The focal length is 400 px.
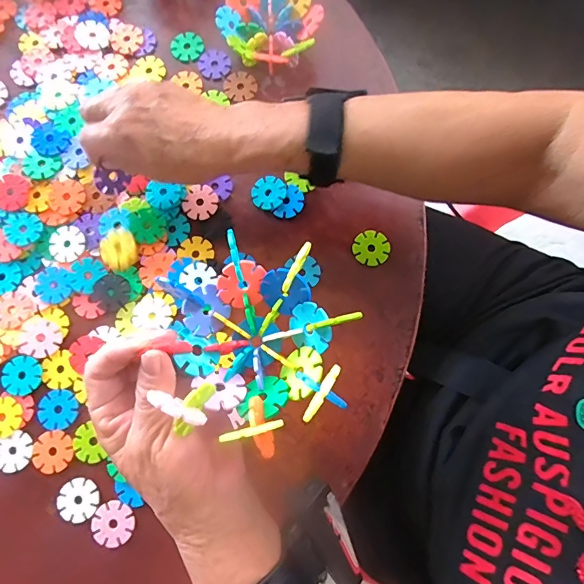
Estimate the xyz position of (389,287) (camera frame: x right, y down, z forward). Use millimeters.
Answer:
(85, -4, 353)

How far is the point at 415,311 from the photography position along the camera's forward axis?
347mm

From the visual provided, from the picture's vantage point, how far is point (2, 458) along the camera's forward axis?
1.052ft

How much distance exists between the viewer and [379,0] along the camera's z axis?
93.9 cm

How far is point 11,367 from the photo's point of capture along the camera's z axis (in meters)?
0.330

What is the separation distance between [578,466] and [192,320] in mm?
224

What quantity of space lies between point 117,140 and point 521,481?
1.080 feet

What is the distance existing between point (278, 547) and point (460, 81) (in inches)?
47.36

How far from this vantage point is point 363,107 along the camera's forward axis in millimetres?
268

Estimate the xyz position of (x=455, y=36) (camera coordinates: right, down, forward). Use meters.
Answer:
(0.397, -0.621, 0.982)

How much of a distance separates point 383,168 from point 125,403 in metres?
0.223

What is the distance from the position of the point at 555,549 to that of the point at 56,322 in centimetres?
37.5

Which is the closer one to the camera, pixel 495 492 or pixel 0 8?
pixel 495 492

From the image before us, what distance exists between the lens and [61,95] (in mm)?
373

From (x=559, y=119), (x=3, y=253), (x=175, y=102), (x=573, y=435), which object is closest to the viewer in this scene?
(x=573, y=435)

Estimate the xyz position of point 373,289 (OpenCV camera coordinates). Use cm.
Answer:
(7.1, -0.3, 35.1)

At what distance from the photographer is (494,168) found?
0.846 ft

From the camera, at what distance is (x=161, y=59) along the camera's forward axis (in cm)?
39.2

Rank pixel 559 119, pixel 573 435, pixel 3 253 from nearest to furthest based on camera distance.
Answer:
pixel 573 435 → pixel 559 119 → pixel 3 253

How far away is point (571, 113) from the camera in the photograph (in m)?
0.232

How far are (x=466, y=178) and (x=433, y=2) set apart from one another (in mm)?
895

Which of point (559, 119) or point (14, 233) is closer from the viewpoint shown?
point (559, 119)

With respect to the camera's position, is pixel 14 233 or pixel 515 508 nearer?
pixel 515 508
